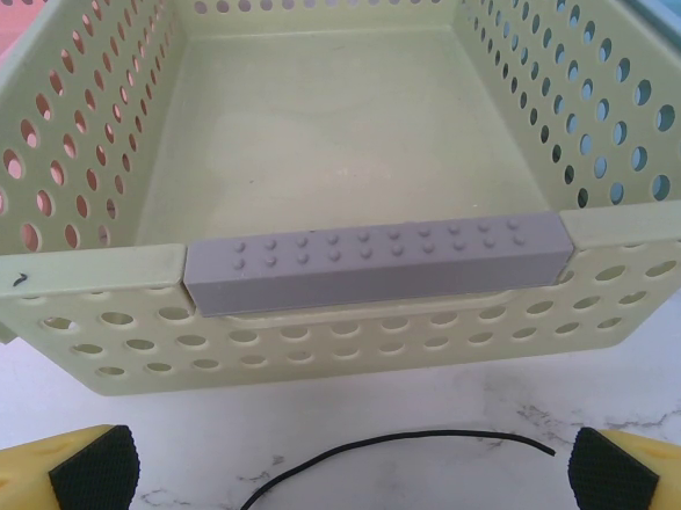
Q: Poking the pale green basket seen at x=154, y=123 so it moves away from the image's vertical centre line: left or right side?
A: right
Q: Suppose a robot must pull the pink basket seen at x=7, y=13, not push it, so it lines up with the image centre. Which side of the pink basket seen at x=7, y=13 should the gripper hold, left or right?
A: right
